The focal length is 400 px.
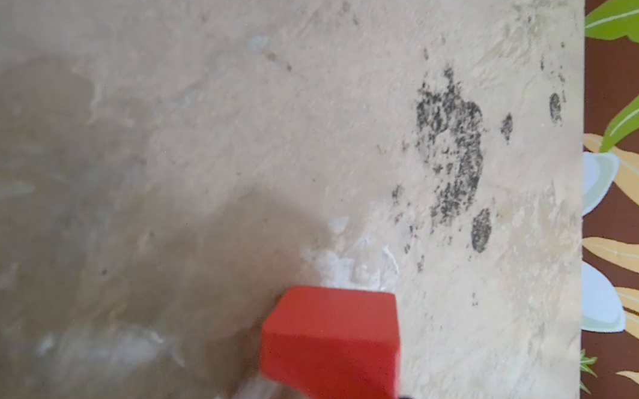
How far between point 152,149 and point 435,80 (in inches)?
4.05

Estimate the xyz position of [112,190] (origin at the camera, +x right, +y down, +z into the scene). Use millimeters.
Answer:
(-40, -2, 85)

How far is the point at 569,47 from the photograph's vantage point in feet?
0.743

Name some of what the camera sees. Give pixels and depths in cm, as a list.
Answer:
- table [155, 89]: 8.8 cm
- red block [337, 369]: 8.5 cm

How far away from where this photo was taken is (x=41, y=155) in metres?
0.077

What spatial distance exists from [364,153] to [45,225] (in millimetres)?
83

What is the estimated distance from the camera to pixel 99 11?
0.080 m

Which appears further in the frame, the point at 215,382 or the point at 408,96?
the point at 408,96

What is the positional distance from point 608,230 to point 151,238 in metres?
0.375

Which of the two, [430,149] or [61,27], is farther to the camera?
[430,149]

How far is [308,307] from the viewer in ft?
0.328

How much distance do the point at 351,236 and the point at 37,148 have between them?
81 mm

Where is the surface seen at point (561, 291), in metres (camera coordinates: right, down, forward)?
(0.164, 0.058, 0.260)

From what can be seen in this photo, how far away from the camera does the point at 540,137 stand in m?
0.212

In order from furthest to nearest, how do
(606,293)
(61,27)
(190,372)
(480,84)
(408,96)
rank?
(606,293) → (480,84) → (408,96) → (190,372) → (61,27)

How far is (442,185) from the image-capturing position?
157mm

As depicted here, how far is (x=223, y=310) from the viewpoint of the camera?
0.103m

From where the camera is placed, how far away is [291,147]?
111 millimetres
